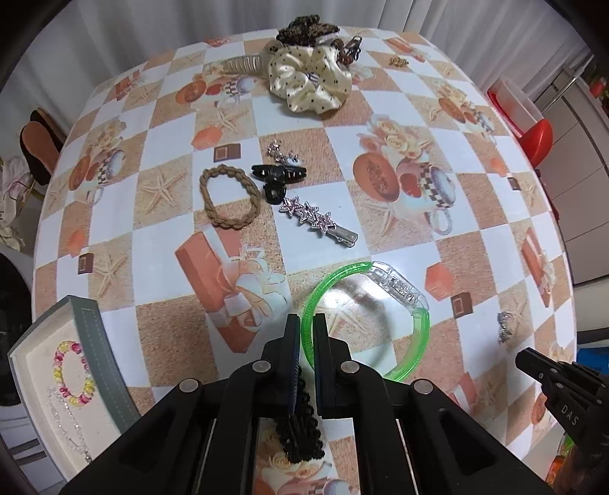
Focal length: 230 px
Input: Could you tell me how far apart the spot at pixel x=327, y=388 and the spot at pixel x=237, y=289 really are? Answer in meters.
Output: 0.110 meters
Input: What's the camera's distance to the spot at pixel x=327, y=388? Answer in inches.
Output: 2.8 inches
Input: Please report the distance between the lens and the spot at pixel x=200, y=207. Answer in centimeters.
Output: 17.5 centimeters
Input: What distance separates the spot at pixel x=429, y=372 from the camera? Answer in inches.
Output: 6.1 inches
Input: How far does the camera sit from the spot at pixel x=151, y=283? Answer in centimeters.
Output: 15.7 centimeters
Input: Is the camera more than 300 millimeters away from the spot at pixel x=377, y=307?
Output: No
